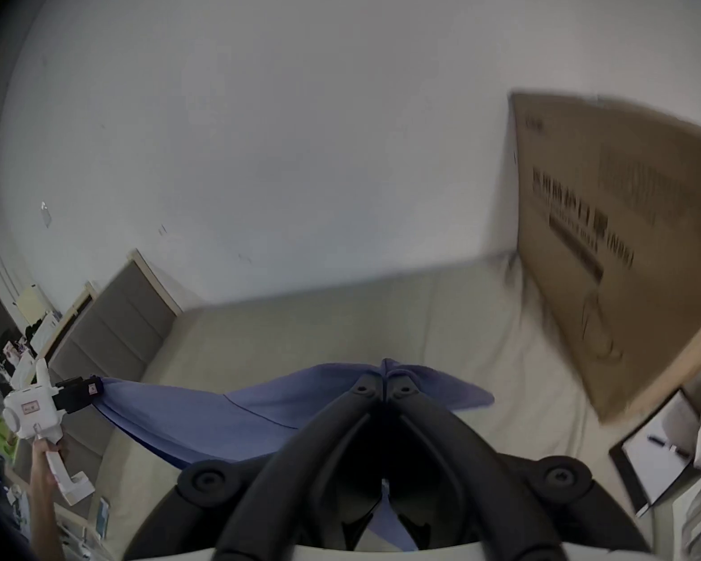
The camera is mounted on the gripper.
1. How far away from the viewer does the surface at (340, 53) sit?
Maybe 446 millimetres.
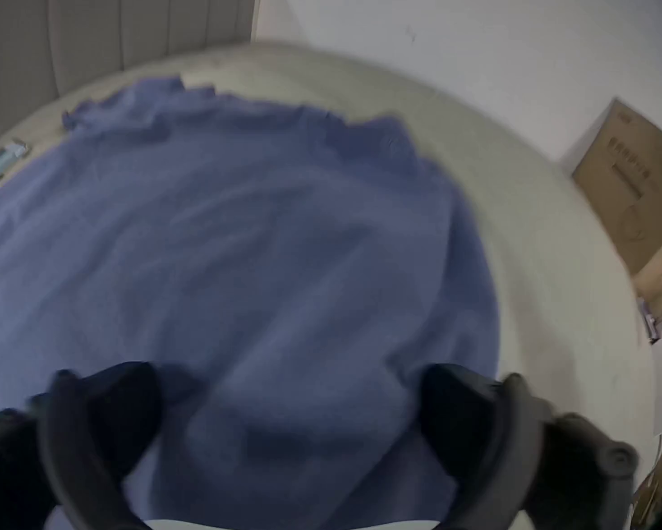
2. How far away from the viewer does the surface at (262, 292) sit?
Maybe 115 millimetres.
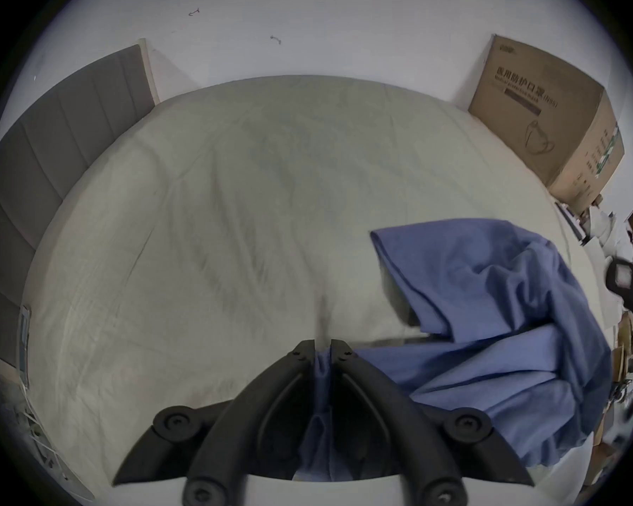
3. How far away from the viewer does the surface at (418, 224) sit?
Maybe 176 millimetres.
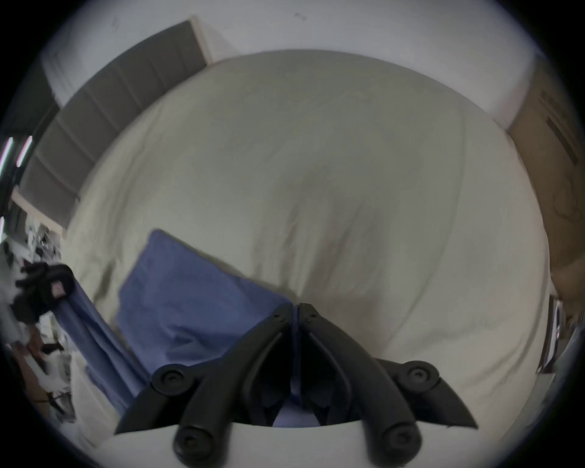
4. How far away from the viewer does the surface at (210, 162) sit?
Maybe 183 millimetres.
